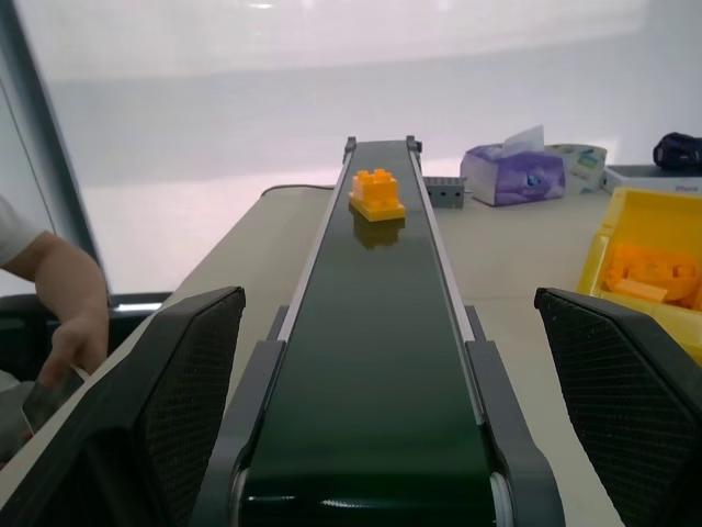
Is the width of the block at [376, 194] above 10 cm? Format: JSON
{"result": false}
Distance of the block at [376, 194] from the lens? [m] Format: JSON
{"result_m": 0.353}
